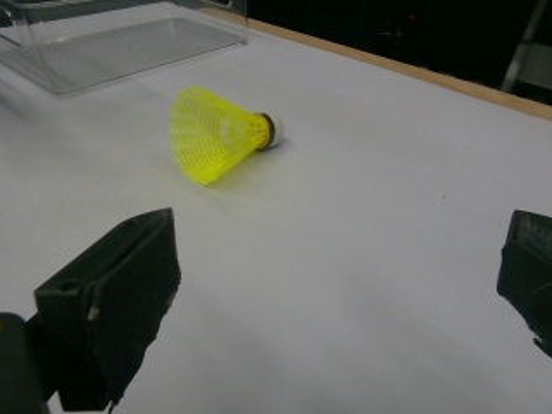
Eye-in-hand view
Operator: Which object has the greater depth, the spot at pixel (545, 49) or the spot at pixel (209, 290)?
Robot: The spot at pixel (545, 49)
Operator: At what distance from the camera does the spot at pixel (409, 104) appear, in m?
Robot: 0.369 meters
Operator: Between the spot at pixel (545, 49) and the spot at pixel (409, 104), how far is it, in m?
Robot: 1.460 meters
